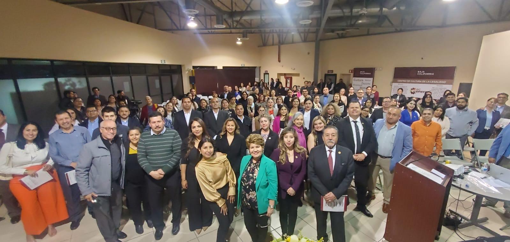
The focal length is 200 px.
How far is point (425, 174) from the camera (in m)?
2.127
